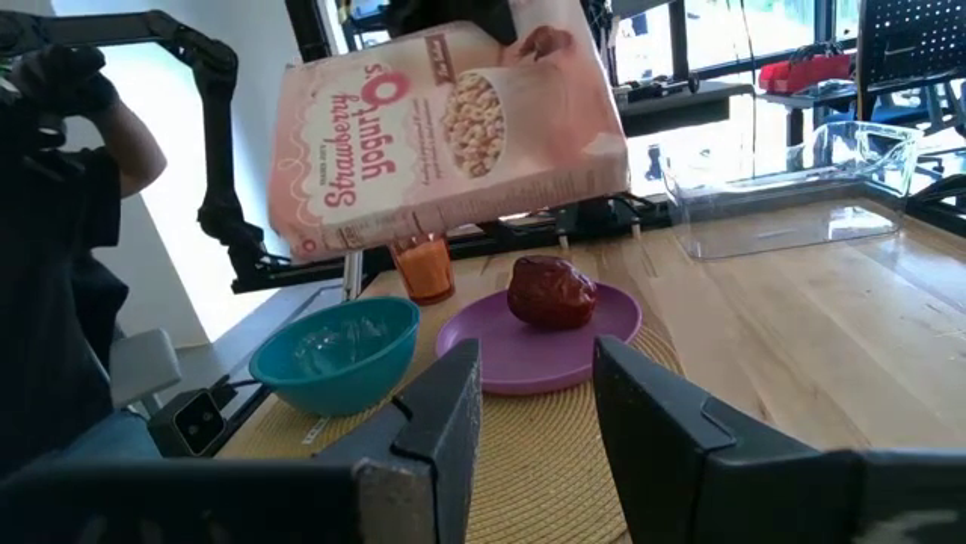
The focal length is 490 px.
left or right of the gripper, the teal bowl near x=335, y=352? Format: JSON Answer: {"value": "left"}
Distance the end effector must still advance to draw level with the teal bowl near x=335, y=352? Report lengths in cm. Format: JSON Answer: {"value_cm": 33.8}
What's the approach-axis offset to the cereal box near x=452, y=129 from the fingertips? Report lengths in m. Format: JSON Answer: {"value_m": 0.305}
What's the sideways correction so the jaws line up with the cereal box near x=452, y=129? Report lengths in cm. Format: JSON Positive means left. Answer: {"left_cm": 4.3}
